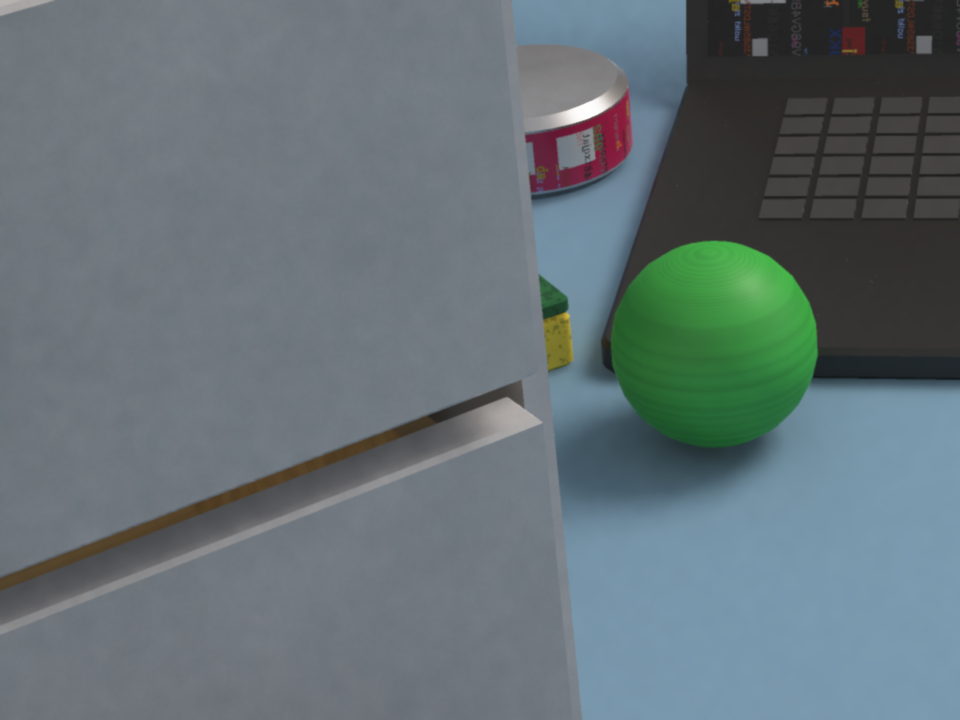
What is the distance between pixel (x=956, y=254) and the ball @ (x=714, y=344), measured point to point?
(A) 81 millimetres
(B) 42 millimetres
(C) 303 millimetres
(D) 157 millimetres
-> (D) 157 millimetres
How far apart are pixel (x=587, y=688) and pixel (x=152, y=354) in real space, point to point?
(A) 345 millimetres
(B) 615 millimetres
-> (A) 345 millimetres
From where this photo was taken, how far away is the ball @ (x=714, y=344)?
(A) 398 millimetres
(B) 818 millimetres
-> (B) 818 millimetres
